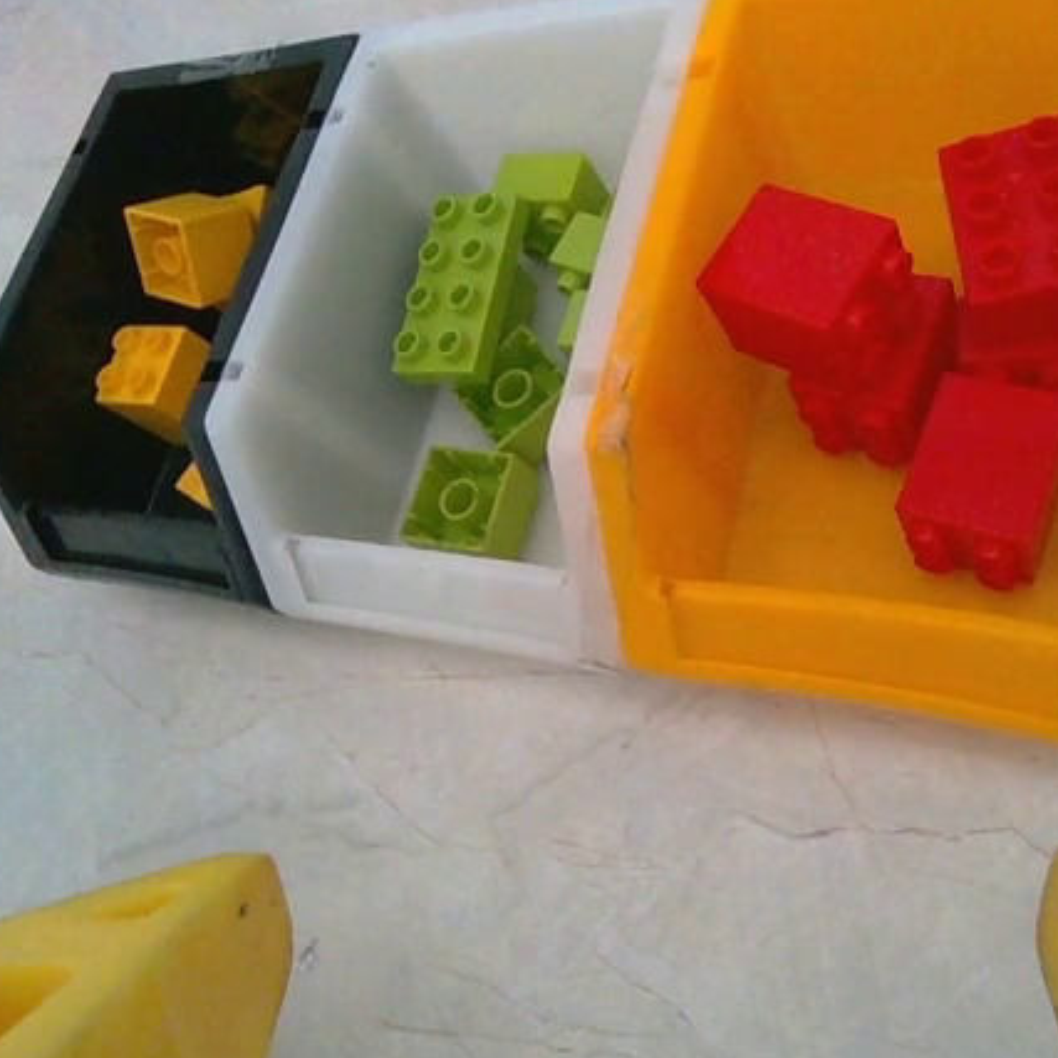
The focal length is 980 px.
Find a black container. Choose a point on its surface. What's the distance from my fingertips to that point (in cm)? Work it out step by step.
Where the fingertips would meet: at (660, 900), depth ~ 9.3 cm
Black container: at (80, 481), depth ~ 35.4 cm
Forward = object depth - fingertip depth = 35.4 - 9.3 = 26.1 cm
Right of the fingertips ~ -20.8 cm
Down from the fingertips ~ -5.4 cm
Straight-line distance = sqrt(forward**2 + right**2 + down**2) = sqrt(26.1**2 + (-20.8)**2 + (-5.4)**2) = 33.8 cm
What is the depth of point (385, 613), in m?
0.277
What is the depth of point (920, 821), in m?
0.238
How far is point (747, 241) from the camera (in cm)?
23.5
